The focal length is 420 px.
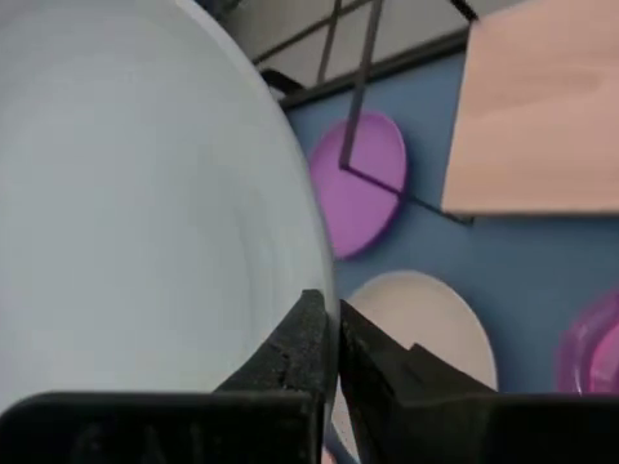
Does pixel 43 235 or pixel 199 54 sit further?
pixel 43 235

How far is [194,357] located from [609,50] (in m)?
0.367

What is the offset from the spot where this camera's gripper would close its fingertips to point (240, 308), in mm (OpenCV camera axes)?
(-26, 6, 27)

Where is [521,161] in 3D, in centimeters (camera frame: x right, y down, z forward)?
(17.5, -5.8, 35.7)

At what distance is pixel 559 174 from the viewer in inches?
13.14

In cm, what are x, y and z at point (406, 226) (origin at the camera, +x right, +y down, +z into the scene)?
(11.0, -0.6, 48.7)

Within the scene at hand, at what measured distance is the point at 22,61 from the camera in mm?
136

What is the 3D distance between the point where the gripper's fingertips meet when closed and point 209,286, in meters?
0.049

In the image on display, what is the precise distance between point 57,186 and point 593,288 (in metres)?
0.368

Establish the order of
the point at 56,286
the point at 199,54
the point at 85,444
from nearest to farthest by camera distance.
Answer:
the point at 85,444 < the point at 199,54 < the point at 56,286

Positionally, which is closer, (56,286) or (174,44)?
(174,44)

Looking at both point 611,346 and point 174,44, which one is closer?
point 174,44

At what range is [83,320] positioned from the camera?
0.521ft

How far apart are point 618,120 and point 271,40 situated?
275.8 centimetres

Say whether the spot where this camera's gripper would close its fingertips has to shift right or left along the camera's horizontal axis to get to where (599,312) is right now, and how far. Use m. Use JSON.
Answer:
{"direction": "right", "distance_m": 0.213}

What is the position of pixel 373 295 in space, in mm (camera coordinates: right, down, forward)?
(70, 72, 474)

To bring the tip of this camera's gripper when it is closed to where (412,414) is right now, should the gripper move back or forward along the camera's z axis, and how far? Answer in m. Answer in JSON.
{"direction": "back", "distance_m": 0.055}

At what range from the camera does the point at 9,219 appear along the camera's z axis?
15.9cm

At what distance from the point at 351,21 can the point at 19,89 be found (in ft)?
7.203

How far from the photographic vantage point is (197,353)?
0.145 m

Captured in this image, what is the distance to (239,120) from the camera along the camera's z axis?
4.53 inches

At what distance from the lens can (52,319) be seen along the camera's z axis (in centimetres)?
16.2

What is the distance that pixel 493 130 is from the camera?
382 millimetres

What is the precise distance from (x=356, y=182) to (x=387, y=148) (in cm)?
6.2

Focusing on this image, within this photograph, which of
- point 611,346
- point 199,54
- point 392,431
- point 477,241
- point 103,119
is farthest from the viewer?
point 477,241

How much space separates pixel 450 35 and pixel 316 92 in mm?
236

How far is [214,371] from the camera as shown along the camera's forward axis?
0.142 m
